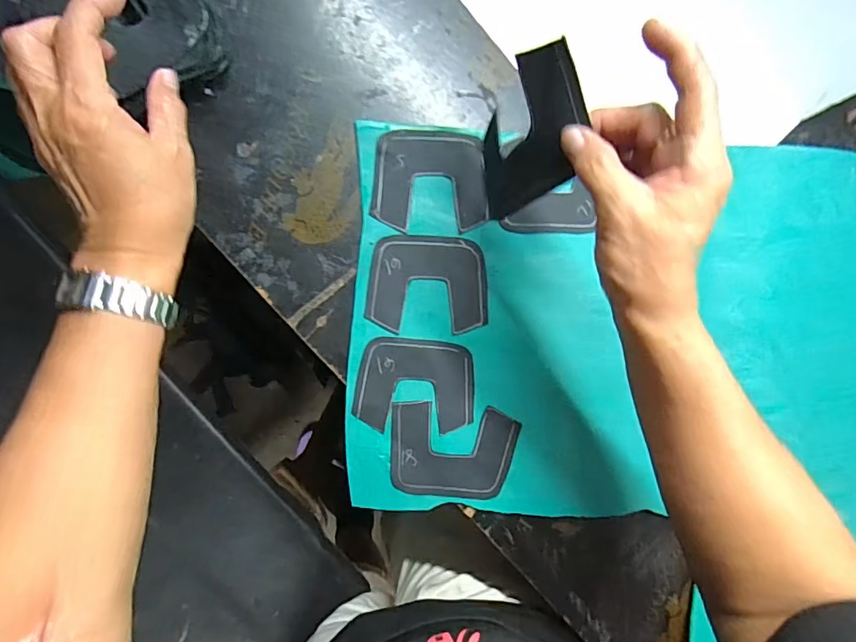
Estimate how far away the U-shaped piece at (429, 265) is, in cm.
40.6
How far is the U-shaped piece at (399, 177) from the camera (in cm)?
40.1
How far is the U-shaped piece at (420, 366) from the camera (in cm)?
41.2
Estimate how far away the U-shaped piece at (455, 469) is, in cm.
41.6
